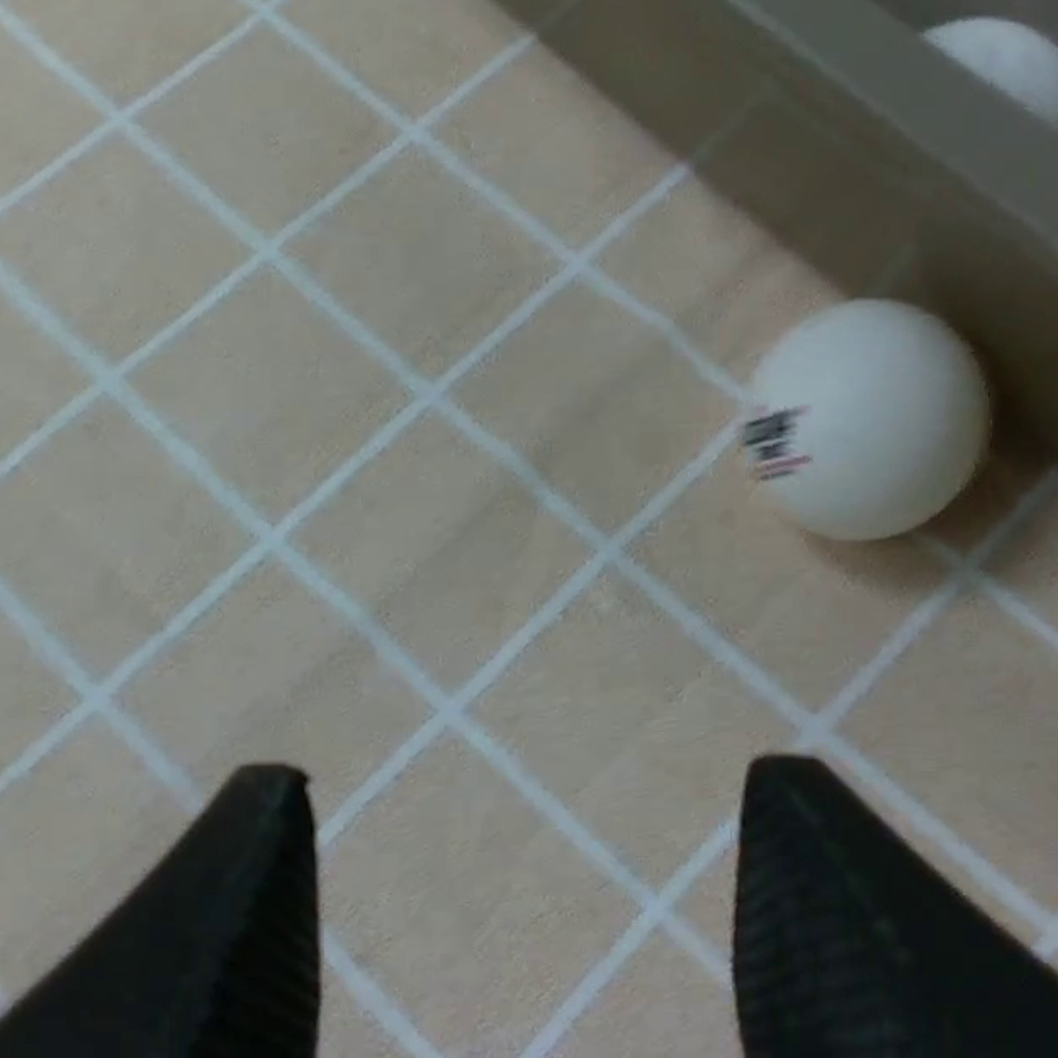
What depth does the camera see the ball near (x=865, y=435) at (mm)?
247 mm

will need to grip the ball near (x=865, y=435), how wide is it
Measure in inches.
1.6 in

